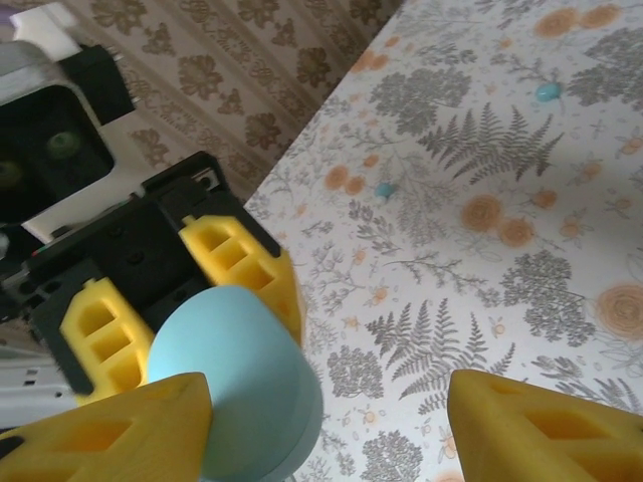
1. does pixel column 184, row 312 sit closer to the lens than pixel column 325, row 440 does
yes
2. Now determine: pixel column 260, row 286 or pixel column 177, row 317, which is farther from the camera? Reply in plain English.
In terms of distance to the camera, between pixel column 260, row 286 and pixel column 177, row 317 the larger belongs to pixel column 260, row 286.
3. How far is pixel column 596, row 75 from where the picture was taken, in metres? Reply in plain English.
In this image, the depth of pixel column 596, row 75 is roughly 0.374 m.
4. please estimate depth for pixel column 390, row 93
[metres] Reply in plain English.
The depth at pixel column 390, row 93 is 0.549 m.
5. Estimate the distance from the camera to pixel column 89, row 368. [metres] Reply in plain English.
The camera sees pixel column 89, row 368 at a depth of 0.118 m.
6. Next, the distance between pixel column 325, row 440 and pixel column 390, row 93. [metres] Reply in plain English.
The distance of pixel column 325, row 440 from pixel column 390, row 93 is about 0.445 m.
